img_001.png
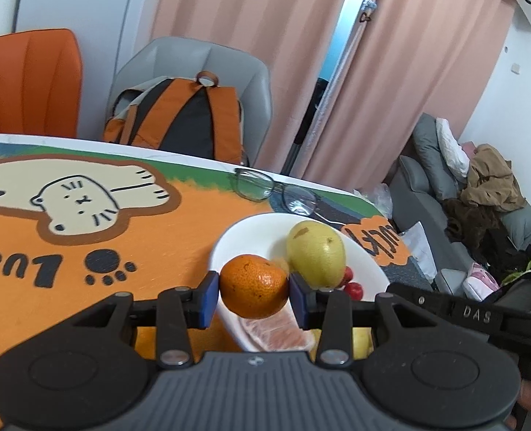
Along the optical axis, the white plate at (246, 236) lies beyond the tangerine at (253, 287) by 15 cm.
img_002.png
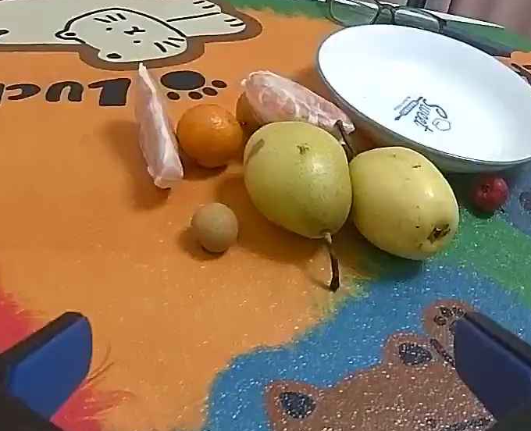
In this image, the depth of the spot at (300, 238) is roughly 36 cm.
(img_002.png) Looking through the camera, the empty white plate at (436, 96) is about 50 cm away.
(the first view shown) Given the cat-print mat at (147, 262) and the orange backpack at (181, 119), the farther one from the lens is the orange backpack.
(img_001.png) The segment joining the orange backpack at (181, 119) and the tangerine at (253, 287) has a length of 58 cm.
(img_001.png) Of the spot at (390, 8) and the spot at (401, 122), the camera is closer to the spot at (390, 8).
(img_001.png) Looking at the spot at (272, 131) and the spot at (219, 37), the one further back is the spot at (272, 131).
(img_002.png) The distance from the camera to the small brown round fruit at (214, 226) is 33 cm.
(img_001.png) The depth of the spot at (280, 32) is 119 cm.
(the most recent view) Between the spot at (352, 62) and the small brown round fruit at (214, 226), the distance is 24 cm.
